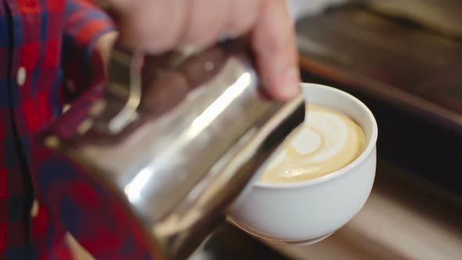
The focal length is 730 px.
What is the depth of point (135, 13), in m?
0.380
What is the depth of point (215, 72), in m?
0.404
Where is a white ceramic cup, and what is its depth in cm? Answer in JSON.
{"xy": [315, 194], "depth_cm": 45.6}
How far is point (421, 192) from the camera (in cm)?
67.4
